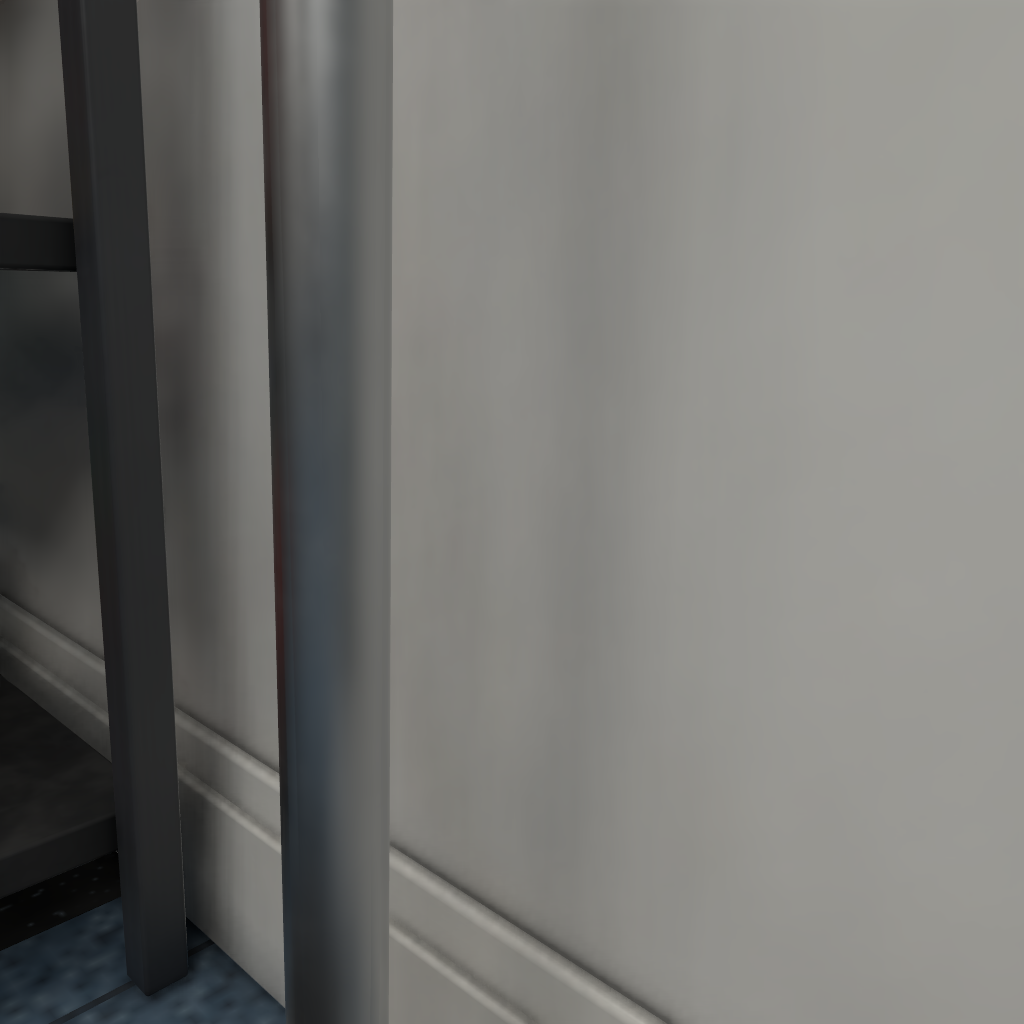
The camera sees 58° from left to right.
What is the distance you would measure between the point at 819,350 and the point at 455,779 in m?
0.280

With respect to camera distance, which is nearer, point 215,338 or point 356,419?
point 356,419

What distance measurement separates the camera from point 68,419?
729mm

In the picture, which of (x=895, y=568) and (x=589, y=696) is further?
(x=589, y=696)

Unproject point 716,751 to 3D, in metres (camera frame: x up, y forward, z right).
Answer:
(-0.092, 0.358, 0.079)

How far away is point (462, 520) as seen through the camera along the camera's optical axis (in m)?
0.436

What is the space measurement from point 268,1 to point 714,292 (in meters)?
0.170

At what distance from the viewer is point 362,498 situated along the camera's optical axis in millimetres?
302

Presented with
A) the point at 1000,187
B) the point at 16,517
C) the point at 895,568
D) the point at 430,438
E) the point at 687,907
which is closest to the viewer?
the point at 1000,187

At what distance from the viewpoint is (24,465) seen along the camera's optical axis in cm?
80.7

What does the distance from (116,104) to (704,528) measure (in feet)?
1.239

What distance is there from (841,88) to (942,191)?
4.7 cm

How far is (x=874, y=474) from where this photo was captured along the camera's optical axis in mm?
300

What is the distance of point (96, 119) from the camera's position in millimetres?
476

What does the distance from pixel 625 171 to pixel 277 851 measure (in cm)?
44.0

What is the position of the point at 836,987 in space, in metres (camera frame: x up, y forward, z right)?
(-0.173, 0.337, 0.118)

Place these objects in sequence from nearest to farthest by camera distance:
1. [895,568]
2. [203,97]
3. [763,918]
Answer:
[895,568] → [763,918] → [203,97]

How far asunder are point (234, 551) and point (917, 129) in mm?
449

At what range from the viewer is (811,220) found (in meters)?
0.302

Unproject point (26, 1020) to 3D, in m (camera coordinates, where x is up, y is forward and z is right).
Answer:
(-0.315, 0.574, -0.301)

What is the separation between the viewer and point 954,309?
0.907ft

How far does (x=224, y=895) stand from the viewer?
62.2 cm

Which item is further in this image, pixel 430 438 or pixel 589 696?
pixel 430 438
